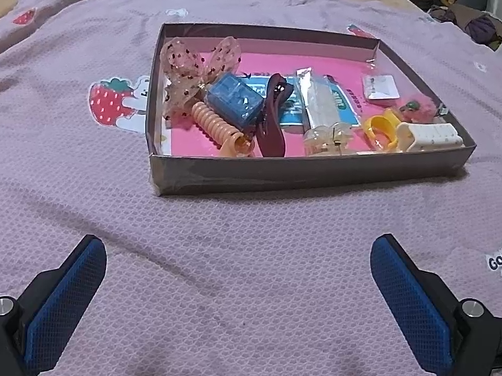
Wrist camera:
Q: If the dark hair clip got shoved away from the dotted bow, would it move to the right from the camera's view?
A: yes
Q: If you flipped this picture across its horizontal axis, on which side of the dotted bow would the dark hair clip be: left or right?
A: right
